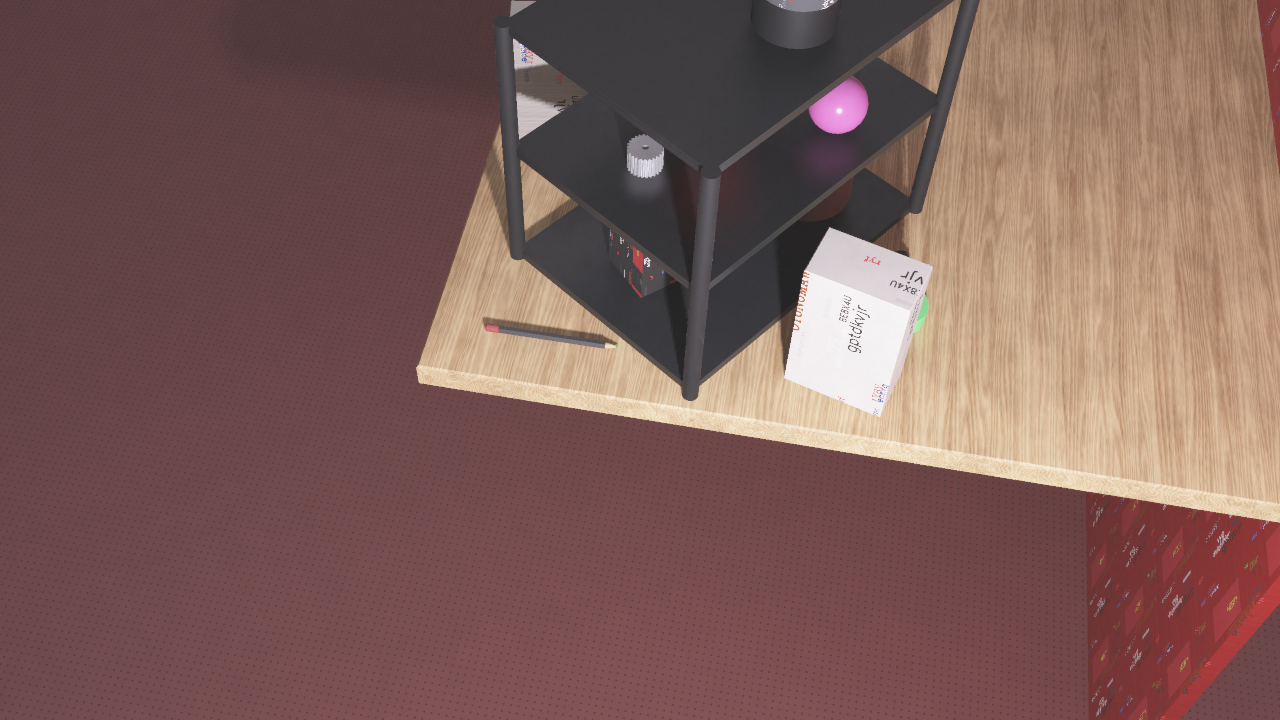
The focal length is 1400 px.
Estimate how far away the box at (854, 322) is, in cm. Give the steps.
Physical size ~ 10.5 cm
Edges: (799, 301), (909, 343)
Size in the image = sqrt((909 - 799)**2 + (343 - 301)**2) = 118 px
Distance = focal length * physical size / size in the image = 1400 * 10.5 / 118 = 124.6 cm
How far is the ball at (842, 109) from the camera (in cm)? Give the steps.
Physical size ~ 5.4 cm
Edges: (819, 127), (866, 92)
Size in the image = sqrt((866 - 819)**2 + (127 - 92)**2) = 59 px
Distance = focal length * physical size / size in the image = 1400 * 5.4 / 59 = 128.1 cm
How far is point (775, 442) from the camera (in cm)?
223.0
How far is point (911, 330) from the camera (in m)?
1.293
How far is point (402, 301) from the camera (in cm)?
238.0
